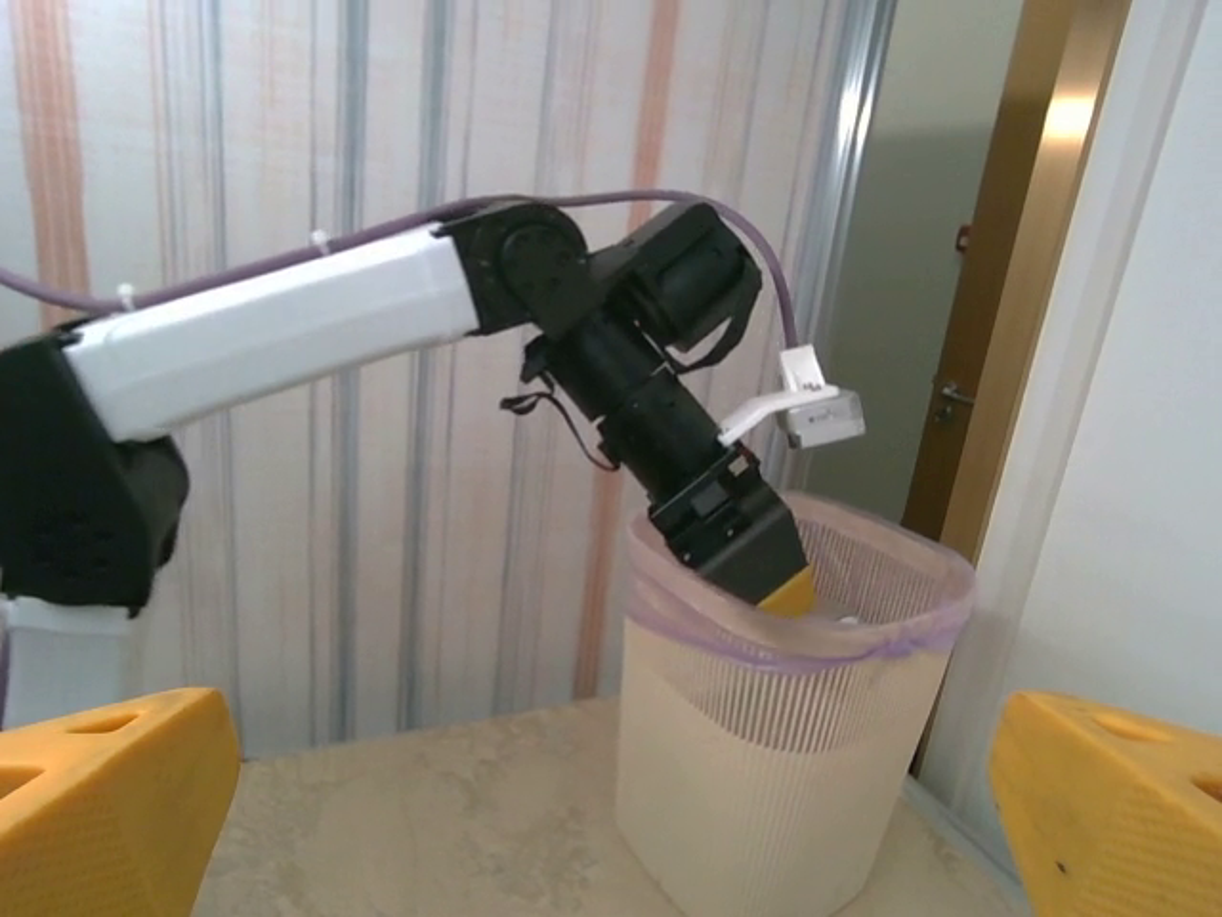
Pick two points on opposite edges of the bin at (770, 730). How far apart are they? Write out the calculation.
Physical span: about 25.3 cm
Edges: (621, 699), (926, 714)
Span in pixels = sqrt((926 - 621)^2 + (714 - 699)^2) = 305 px
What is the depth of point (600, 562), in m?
0.93
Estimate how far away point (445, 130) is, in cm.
70.6
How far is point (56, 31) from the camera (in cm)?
56.9
